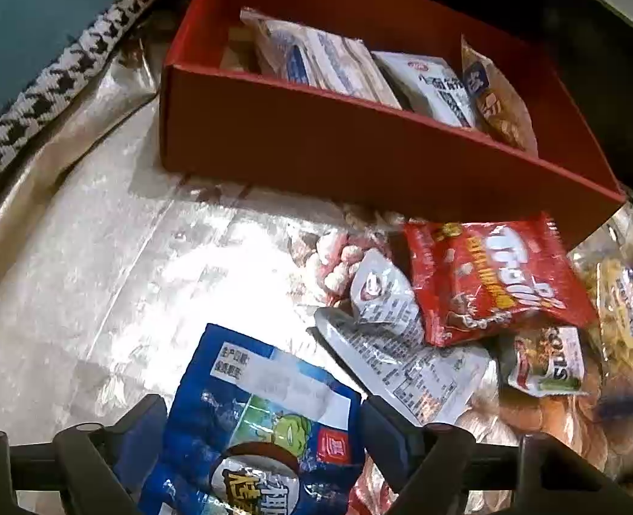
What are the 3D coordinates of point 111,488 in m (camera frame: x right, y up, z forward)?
(-0.036, -0.041, 0.067)

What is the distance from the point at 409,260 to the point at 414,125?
0.242 feet

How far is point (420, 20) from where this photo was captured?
334 mm

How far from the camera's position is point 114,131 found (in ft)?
0.789

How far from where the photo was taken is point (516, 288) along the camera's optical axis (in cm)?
21.6

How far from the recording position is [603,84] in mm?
343

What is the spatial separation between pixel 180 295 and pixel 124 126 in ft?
0.380

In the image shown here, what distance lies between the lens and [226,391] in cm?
13.2

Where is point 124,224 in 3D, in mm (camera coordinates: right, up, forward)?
(-96, 18, 214)

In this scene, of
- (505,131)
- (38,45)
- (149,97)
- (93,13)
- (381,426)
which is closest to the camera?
(381,426)

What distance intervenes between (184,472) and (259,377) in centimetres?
3.8

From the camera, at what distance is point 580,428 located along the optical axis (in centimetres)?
22.9

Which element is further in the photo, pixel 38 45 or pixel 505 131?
pixel 505 131

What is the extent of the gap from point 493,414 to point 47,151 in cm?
27.0

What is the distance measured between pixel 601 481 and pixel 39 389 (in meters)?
0.202

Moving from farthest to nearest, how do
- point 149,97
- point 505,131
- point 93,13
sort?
point 505,131 > point 149,97 > point 93,13

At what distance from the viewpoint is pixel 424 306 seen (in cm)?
21.7

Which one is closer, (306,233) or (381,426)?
(381,426)

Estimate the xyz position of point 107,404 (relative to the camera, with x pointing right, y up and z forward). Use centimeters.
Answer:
(-8.8, -6.1, 17.0)

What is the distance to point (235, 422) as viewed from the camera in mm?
127

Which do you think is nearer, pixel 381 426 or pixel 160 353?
pixel 381 426

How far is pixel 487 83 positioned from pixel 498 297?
18.6 centimetres

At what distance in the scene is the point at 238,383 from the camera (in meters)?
0.134
